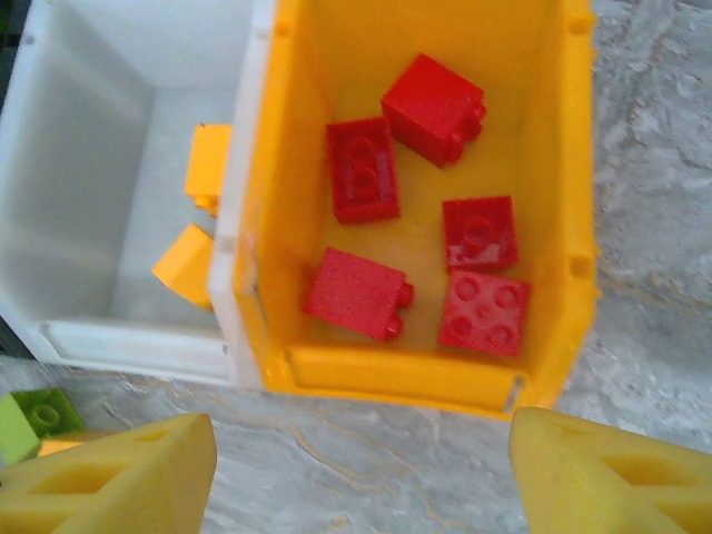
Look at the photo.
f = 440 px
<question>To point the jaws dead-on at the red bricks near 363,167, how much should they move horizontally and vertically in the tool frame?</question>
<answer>right 2 millimetres / up 25 millimetres</answer>
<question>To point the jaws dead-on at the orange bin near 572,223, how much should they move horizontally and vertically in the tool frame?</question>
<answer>right 69 millimetres / up 25 millimetres</answer>
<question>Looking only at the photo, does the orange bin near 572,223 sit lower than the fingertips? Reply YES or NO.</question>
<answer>NO</answer>
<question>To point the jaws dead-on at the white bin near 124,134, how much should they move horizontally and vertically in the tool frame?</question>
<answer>left 134 millimetres / up 36 millimetres</answer>
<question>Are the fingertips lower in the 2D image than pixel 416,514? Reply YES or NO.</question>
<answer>NO</answer>
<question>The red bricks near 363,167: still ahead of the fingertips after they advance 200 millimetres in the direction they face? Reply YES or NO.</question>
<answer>NO</answer>
